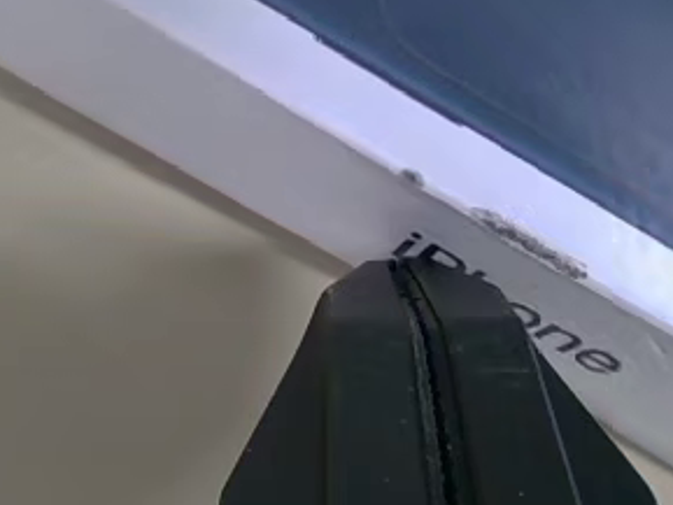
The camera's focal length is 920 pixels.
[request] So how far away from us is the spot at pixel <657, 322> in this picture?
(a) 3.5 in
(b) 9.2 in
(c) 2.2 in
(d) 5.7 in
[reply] a
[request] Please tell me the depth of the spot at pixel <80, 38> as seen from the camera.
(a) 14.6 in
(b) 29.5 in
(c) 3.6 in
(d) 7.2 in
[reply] c
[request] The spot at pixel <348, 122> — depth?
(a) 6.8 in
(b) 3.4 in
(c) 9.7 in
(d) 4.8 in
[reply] b
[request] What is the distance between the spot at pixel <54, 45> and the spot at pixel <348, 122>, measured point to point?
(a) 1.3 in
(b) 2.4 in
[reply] a
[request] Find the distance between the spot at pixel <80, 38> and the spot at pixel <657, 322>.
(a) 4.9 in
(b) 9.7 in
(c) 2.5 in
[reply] c
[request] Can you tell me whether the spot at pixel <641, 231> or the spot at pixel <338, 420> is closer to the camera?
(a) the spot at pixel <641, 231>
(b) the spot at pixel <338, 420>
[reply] b
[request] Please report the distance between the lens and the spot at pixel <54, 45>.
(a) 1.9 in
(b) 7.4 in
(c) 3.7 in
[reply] c
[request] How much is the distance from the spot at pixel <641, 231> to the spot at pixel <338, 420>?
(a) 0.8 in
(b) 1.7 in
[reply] b
